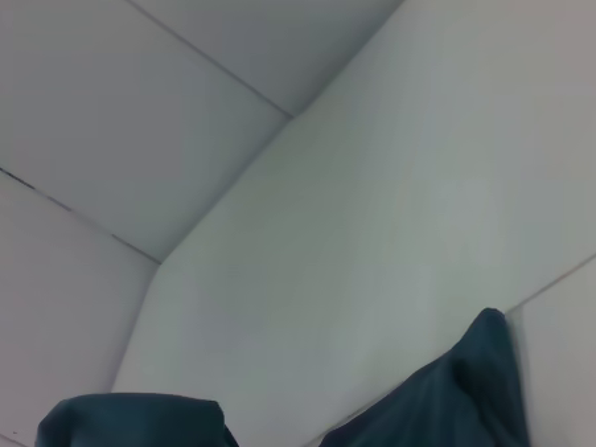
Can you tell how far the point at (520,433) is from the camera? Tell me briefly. 390 mm or so.
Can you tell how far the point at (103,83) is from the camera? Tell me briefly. 1109 mm or so.
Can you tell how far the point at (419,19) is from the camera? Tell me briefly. 887 mm or so.
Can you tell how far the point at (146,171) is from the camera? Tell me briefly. 1211 mm or so.
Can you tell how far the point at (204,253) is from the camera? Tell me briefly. 1140 mm or so.
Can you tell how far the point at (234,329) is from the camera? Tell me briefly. 845 mm or so.
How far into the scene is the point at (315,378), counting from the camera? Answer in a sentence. It's roughly 619 mm from the lens.
